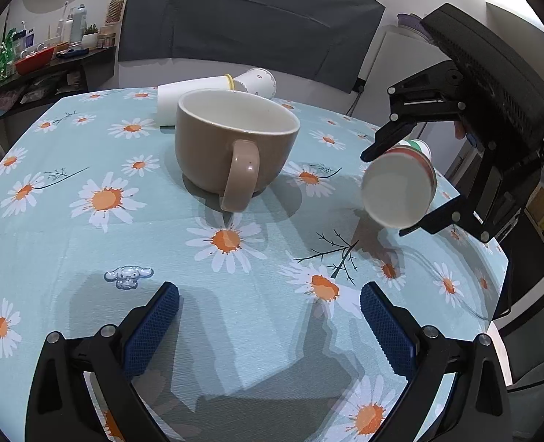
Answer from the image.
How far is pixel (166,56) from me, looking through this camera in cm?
65.6 centimeters
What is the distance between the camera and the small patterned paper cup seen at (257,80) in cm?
32.9 centimeters
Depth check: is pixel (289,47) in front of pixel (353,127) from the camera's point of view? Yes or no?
No
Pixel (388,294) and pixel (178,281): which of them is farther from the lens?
Pixel (388,294)
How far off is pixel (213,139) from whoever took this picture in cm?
13.1 centimeters
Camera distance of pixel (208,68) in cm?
76.7 centimeters
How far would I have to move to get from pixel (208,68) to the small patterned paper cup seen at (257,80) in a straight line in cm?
64.2 centimeters
